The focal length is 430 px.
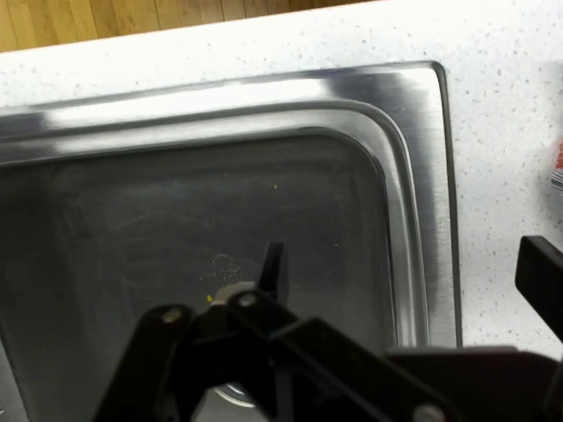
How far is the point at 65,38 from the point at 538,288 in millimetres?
1360

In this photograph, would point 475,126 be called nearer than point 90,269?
Yes

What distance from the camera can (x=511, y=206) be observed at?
30.8 centimetres

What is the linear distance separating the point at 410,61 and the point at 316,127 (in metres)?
0.080

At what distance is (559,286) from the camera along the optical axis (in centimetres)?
12.4

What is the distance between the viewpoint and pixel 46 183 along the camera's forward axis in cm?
45.8

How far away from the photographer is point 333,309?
48.3cm

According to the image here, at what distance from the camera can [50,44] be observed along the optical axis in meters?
1.230

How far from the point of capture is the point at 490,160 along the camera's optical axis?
302 millimetres

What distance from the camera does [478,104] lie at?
294mm

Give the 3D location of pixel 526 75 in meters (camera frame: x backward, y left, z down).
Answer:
(-0.285, -0.170, -0.094)

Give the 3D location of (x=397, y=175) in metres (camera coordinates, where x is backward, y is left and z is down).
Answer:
(-0.307, -0.085, -0.026)

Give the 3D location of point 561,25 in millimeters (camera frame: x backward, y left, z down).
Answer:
(-273, -188, -125)

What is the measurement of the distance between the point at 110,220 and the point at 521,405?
1.545 ft

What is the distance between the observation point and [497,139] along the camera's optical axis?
0.298m

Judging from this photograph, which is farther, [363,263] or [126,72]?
[363,263]

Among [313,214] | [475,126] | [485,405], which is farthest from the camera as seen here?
[313,214]

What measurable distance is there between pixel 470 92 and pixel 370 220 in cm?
16.9

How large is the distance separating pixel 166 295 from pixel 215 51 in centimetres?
29.7

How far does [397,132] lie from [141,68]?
7.56 inches

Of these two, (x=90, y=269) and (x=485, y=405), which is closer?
(x=485, y=405)

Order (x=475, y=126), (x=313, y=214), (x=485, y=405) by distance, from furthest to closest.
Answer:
(x=313, y=214), (x=475, y=126), (x=485, y=405)

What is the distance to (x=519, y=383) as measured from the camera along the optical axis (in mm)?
83
